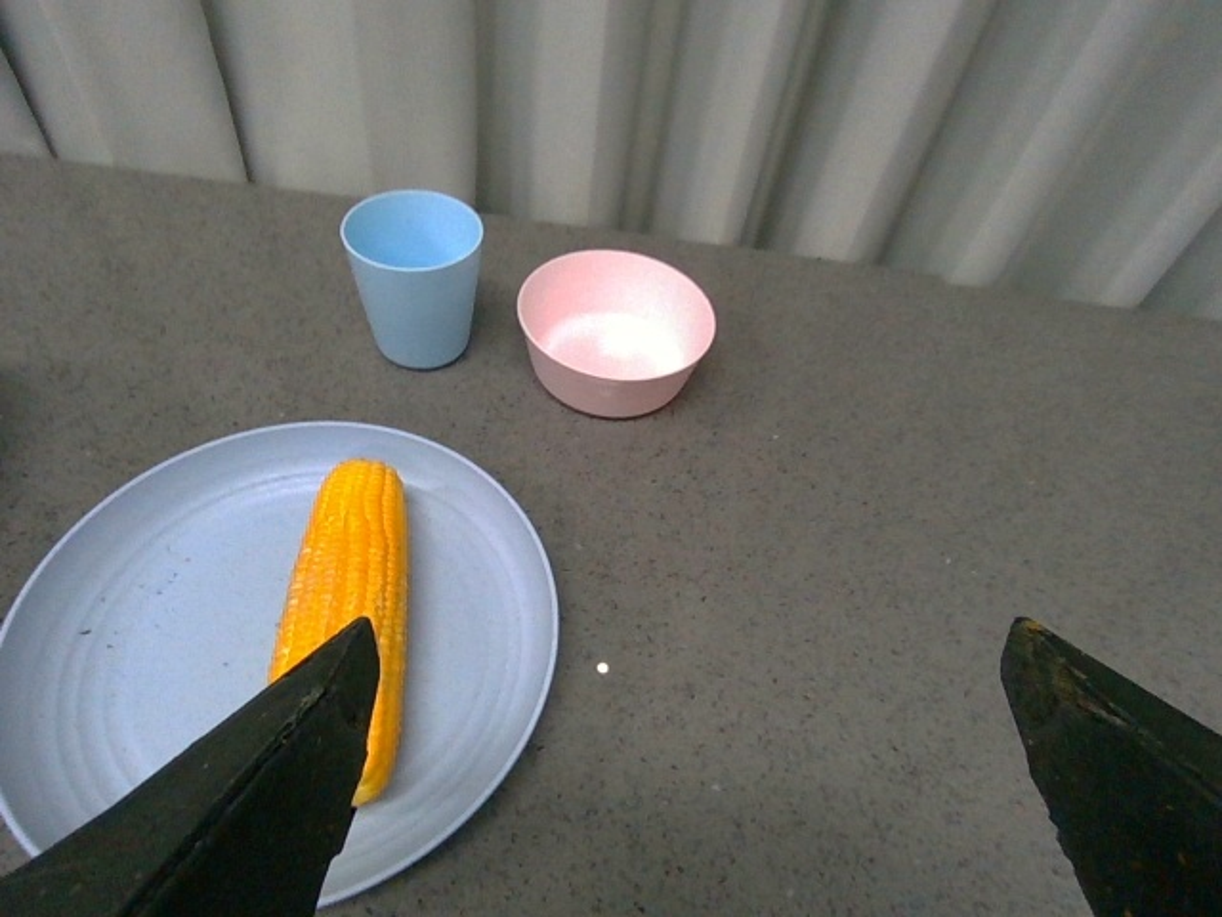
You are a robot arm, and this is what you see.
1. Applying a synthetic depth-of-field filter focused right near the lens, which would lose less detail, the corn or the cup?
the corn
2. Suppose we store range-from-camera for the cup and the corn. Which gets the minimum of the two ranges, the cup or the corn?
the corn
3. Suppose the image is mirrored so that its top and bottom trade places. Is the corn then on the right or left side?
left
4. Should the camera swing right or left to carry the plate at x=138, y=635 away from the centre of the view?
right
